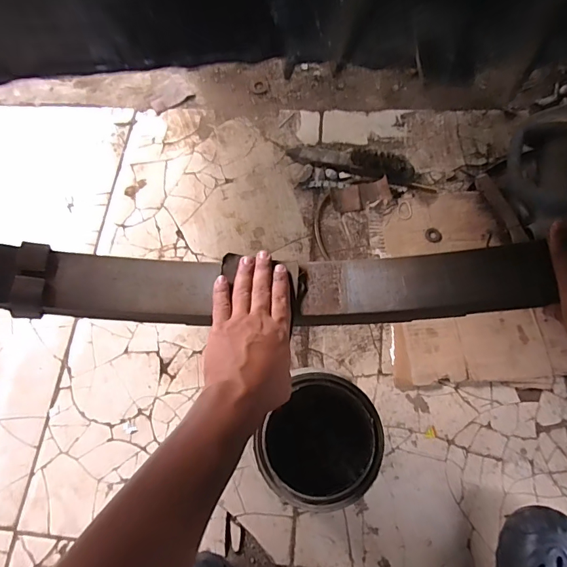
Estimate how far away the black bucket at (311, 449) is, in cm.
55.9
